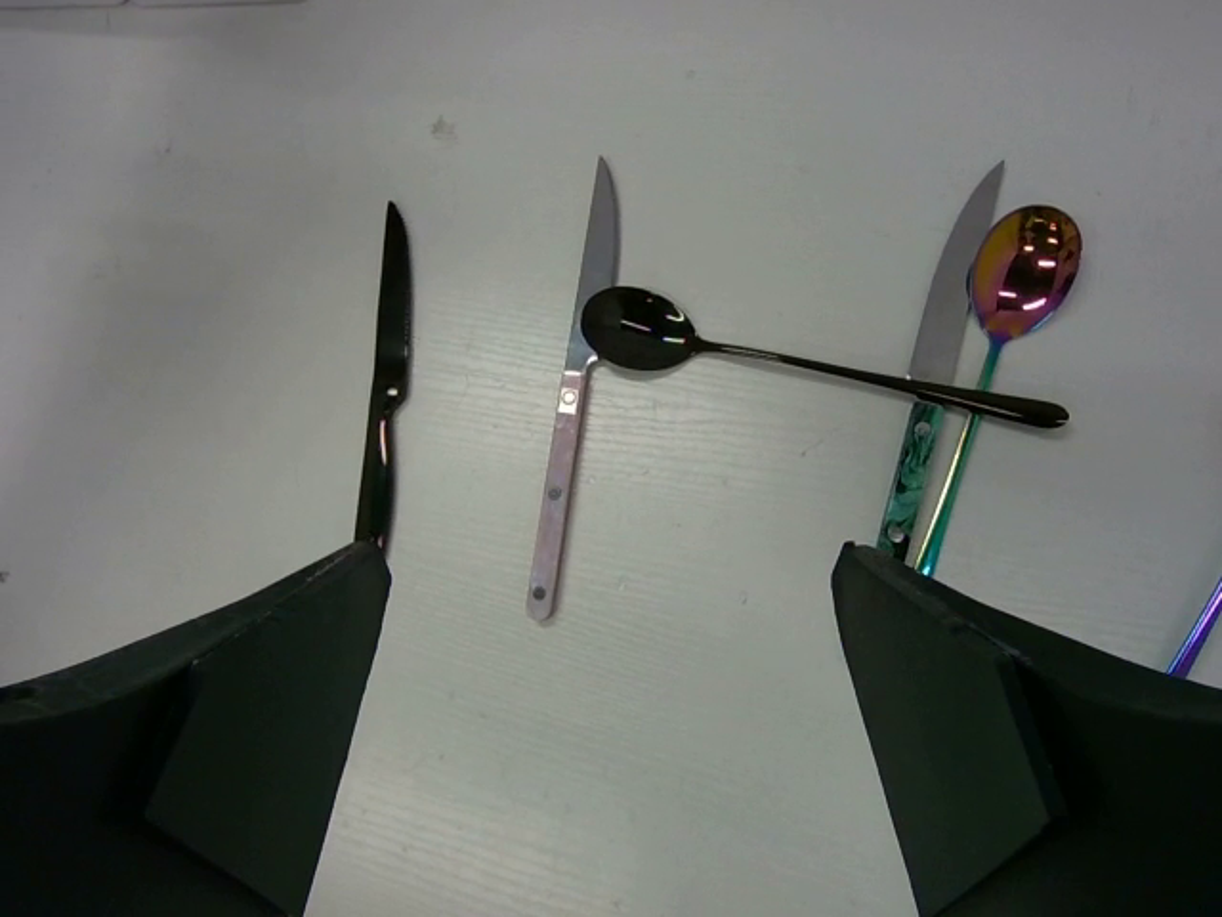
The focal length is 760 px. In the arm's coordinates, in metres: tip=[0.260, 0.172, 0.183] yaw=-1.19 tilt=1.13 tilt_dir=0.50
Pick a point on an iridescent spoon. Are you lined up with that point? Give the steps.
Iridescent spoon: at (1028, 256)
Spot straight below the gripper: (714, 611)
Offset right in the image ≈ 0.134 m
Offset up in the image ≈ 0.137 m
Image right, in the arm's axes = (cos(yaw), sin(yaw)) = (cos(-1.19), sin(-1.19)) = (0.372, -0.928)
Image up, in the arm's axes = (-sin(yaw), cos(yaw)) = (0.928, 0.372)
Move = offset right * image right + offset up * image up = 0.134 * (0.372, -0.928) + 0.137 * (0.928, 0.372) = (0.177, -0.073) m
Target = tip + move = (0.260, 0.172) + (0.177, -0.073) = (0.437, 0.099) m
Length of the move = sqrt(0.177^2 + (-0.073)^2) = 0.191 m
Lined up (within 0.02 m)? 0.191 >= 0.02, so no
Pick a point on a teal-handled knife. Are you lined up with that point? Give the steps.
Teal-handled knife: at (944, 323)
Spot straight below the gripper: (714, 611)
Offset right in the image ≈ 0.104 m
Offset up in the image ≈ 0.120 m
Image right, in the arm's axes = (cos(yaw), sin(yaw)) = (cos(-1.19), sin(-1.19)) = (0.372, -0.928)
Image up, in the arm's axes = (-sin(yaw), cos(yaw)) = (0.928, 0.372)
Move = offset right * image right + offset up * image up = 0.104 * (0.372, -0.928) + 0.120 * (0.928, 0.372) = (0.150, -0.052) m
Target = tip + move = (0.260, 0.172) + (0.150, -0.052) = (0.410, 0.120) m
Length of the move = sqrt(0.150^2 + (-0.052)^2) = 0.159 m
Lined up (within 0.02 m)? 0.159 >= 0.02, so no
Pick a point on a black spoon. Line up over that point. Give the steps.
Black spoon: at (634, 325)
Spot straight below the gripper: (714, 611)
Offset right in the image ≈ -0.030 m
Offset up in the image ≈ 0.127 m
Image right, in the arm's axes = (cos(yaw), sin(yaw)) = (cos(-1.19), sin(-1.19)) = (0.372, -0.928)
Image up, in the arm's axes = (-sin(yaw), cos(yaw)) = (0.928, 0.372)
Move = offset right * image right + offset up * image up = -0.030 * (0.372, -0.928) + 0.127 * (0.928, 0.372) = (0.107, 0.075) m
Target = tip + move = (0.260, 0.172) + (0.107, 0.075) = (0.367, 0.247) m
Length of the move = sqrt(0.107^2 + 0.075^2) = 0.131 m
Lined up before moving (within 0.02 m)? 0.131 >= 0.02, so no
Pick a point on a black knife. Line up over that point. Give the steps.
Black knife: at (392, 354)
Spot straight below the gripper: (714, 611)
Offset right in the image ≈ -0.161 m
Offset up in the image ≈ 0.131 m
Image right, in the arm's axes = (cos(yaw), sin(yaw)) = (cos(-1.19), sin(-1.19)) = (0.372, -0.928)
Image up, in the arm's axes = (-sin(yaw), cos(yaw)) = (0.928, 0.372)
Move = offset right * image right + offset up * image up = -0.161 * (0.372, -0.928) + 0.131 * (0.928, 0.372) = (0.062, 0.198) m
Target = tip + move = (0.260, 0.172) + (0.062, 0.198) = (0.322, 0.370) m
Length of the move = sqrt(0.062^2 + 0.198^2) = 0.207 m
Lined up before moving (within 0.02 m)? 0.207 >= 0.02, so no
